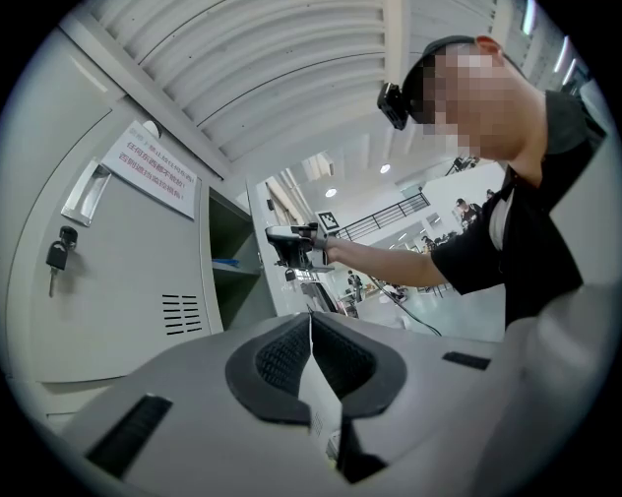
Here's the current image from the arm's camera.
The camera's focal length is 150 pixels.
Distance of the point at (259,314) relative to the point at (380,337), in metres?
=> About 0.591 m.
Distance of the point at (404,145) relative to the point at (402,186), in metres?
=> About 2.156 m.
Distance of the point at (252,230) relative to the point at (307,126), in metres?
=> About 1.201 m.
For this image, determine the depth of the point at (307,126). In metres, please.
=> About 1.151 m.
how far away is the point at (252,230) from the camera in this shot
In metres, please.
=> About 0.647 m.
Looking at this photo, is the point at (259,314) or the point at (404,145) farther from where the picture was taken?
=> The point at (404,145).
